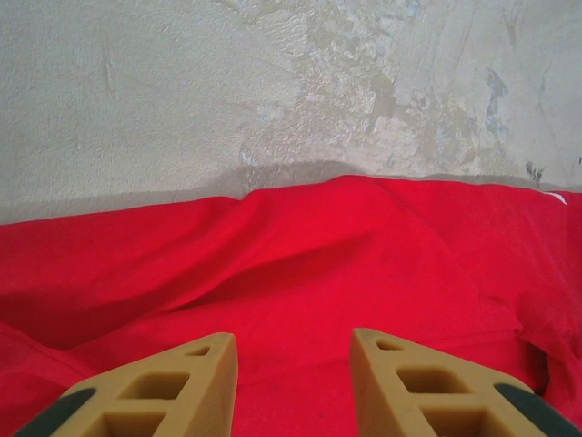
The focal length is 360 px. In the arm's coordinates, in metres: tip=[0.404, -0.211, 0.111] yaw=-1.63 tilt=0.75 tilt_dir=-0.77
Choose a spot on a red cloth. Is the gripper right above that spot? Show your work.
Red cloth: pixel (459, 269)
Spot straight below the gripper: (204, 306)
Gap right in the picture ≈ 0.182 m
Gap up in the picture ≈ 0.012 m
Picture right, in the arm's axes = (cos(yaw), sin(yaw)) = (cos(-1.63), sin(-1.63)) = (-0.059, -0.998)
Picture up, in the arm's axes = (-sin(yaw), cos(yaw)) = (0.998, -0.059)
Move = gap right * picture right + gap up * picture up = 0.182 * (-0.059, -0.998) + 0.012 * (0.998, -0.059) = (0.001, -0.182) m
Goal = tip + move = (0.404, -0.211) + (0.001, -0.182) = (0.405, -0.393) m
Length of the move = sqrt(0.001^2 + (-0.182)^2) = 0.182 m
Lined up (within 0.02 m)? 0.182 >= 0.02, so no
